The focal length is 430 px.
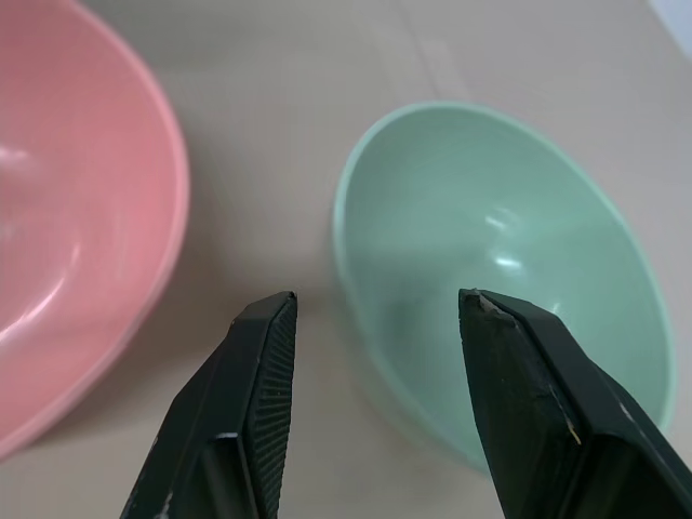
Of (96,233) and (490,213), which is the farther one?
(490,213)

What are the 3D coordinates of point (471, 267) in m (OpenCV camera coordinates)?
(0.061, 0.004, 0.197)

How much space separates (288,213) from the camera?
177 millimetres

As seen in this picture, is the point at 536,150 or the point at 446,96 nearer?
the point at 536,150

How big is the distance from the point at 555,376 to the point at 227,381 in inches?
1.95

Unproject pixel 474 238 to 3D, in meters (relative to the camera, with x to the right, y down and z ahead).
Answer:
(0.064, -0.010, 0.204)

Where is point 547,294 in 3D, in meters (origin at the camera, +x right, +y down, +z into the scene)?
(0.099, 0.017, 0.202)

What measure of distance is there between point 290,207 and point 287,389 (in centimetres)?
10.9

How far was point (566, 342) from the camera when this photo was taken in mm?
70

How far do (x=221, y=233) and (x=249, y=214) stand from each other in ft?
0.05

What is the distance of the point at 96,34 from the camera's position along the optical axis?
12.2 centimetres

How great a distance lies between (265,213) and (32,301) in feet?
0.28

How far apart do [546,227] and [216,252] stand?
0.514ft

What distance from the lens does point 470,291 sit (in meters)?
0.10

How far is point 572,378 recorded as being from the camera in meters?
0.06

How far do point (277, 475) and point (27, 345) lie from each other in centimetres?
9.5

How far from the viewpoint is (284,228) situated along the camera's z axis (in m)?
0.17

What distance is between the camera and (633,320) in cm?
18.8

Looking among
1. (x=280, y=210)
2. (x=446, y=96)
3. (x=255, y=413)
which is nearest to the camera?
(x=255, y=413)

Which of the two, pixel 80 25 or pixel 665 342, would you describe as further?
pixel 665 342

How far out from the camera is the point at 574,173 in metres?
0.21

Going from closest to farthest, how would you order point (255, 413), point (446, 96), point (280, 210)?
point (255, 413) < point (280, 210) < point (446, 96)

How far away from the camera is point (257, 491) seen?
6.3 cm
